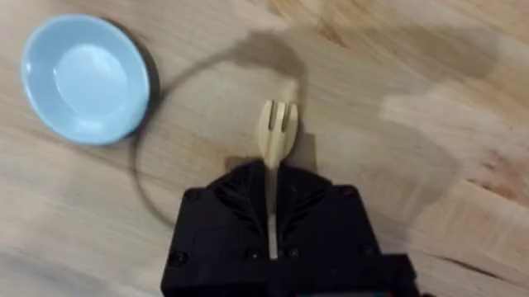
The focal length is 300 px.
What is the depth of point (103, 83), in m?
0.192
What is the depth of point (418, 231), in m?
0.220
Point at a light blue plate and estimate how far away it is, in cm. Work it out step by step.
Pixel: (85, 75)
Edge pixels: (22, 79), (148, 79)
Size in the image = 148 - 22 = 126 px
True size ≈ 7.8 cm
Distance = focal length * true size / size in the image = 300 * 7.8 / 126 = 18.6 cm
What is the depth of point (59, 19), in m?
0.178
